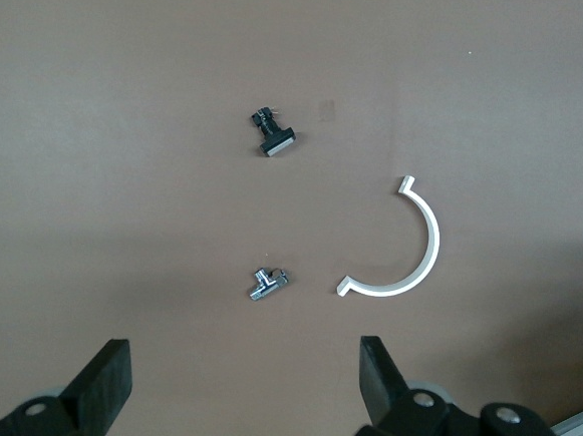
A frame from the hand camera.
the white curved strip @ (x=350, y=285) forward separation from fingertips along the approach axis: 0.375 m
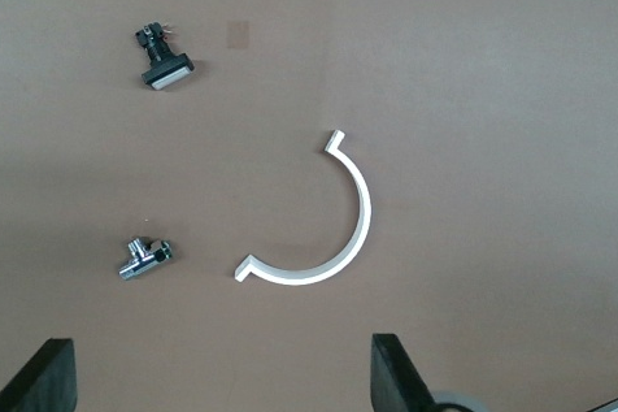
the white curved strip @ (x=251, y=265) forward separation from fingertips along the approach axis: 0.371 m
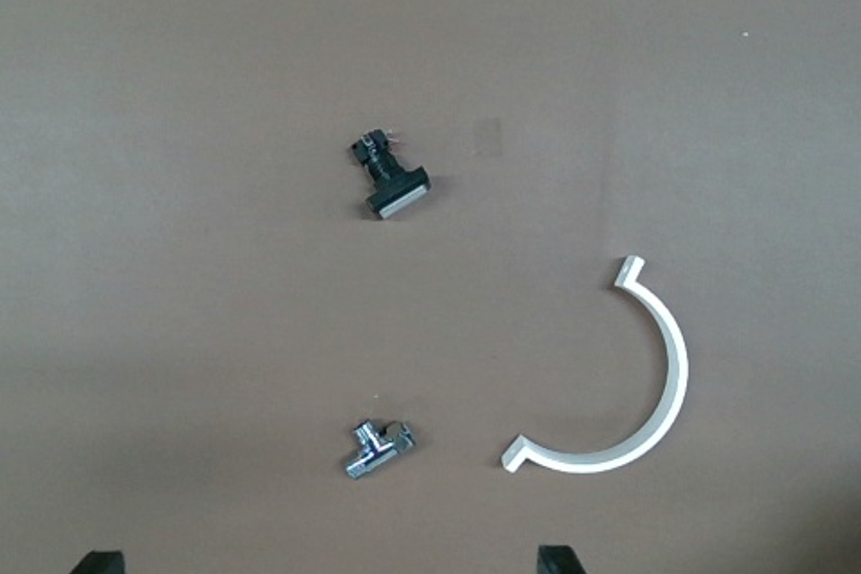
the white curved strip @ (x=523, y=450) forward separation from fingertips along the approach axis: 0.373 m
